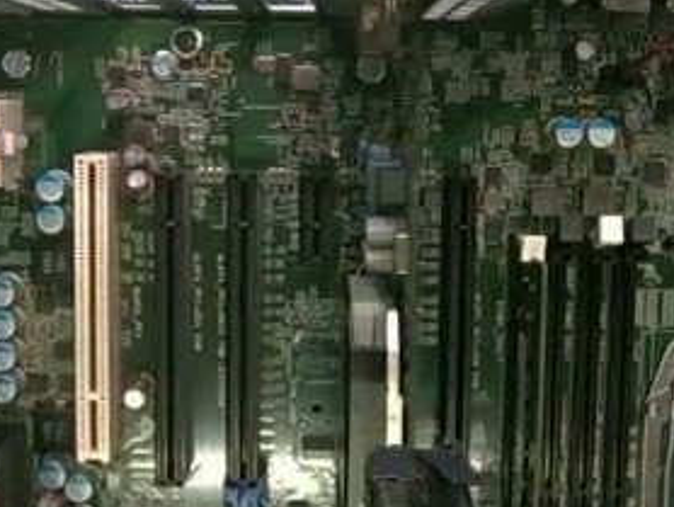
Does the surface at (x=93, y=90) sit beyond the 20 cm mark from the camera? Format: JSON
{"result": true}

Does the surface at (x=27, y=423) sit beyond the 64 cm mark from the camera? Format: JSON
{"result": false}

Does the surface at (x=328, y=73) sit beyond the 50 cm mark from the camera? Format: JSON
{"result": false}

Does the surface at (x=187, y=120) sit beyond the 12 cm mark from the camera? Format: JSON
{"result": true}

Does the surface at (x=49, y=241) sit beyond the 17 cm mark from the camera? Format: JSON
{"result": true}

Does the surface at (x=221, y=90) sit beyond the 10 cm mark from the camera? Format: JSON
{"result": true}

